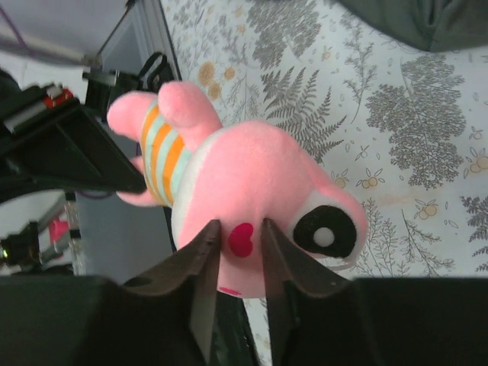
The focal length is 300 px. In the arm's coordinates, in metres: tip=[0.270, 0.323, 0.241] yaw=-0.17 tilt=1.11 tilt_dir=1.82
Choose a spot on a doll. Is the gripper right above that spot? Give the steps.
Doll: pixel (245, 173)
Where the gripper would land: (241, 224)
Gap right in the image ≈ 0.003 m
Gap up in the image ≈ 0.026 m
Image right, in the arm's axes = (cos(yaw), sin(yaw)) = (cos(-0.17), sin(-0.17)) = (0.986, -0.169)
Image up, in the arm's axes = (-sin(yaw), cos(yaw)) = (0.169, 0.986)
Move = gap right × image right + gap up × image up = 0.003 × (0.986, -0.169) + 0.026 × (0.169, 0.986) = (0.007, 0.025) m
New position = tip + move = (0.270, 0.323) + (0.007, 0.025) = (0.277, 0.348) m
Length of the move = √(0.007² + 0.025²) = 0.026 m
Lined up (within 0.02 m)? 0.026 ≥ 0.02, so no
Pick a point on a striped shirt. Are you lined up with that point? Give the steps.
Striped shirt: pixel (166, 155)
Where the gripper would land: (241, 224)
Gap right in the image ≈ -0.066 m
Gap up in the image ≈ 0.043 m
Image right, in the arm's axes = (cos(yaw), sin(yaw)) = (cos(-0.17), sin(-0.17)) = (0.986, -0.169)
Image up, in the arm's axes = (-sin(yaw), cos(yaw)) = (0.169, 0.986)
Move = gap right × image right + gap up × image up = -0.066 × (0.986, -0.169) + 0.043 × (0.169, 0.986) = (-0.058, 0.054) m
New position = tip + move = (0.270, 0.323) + (-0.058, 0.054) = (0.212, 0.377) m
Length of the move = √((-0.058)² + 0.054²) = 0.079 m
Lined up (within 0.02 m)? 0.079 ≥ 0.02, so no
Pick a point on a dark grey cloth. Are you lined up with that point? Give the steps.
Dark grey cloth: pixel (436, 26)
Where the gripper would land: (241, 224)
Gap right in the image ≈ 0.071 m
Gap up in the image ≈ 0.164 m
Image right, in the arm's axes = (cos(yaw), sin(yaw)) = (cos(-0.17), sin(-0.17)) = (0.986, -0.169)
Image up, in the arm's axes = (-sin(yaw), cos(yaw)) = (0.169, 0.986)
Move = gap right × image right + gap up × image up = 0.071 × (0.986, -0.169) + 0.164 × (0.169, 0.986) = (0.098, 0.150) m
New position = tip + move = (0.270, 0.323) + (0.098, 0.150) = (0.368, 0.473) m
Length of the move = √(0.098² + 0.150²) = 0.179 m
Lined up (within 0.02 m)? 0.179 ≥ 0.02, so no
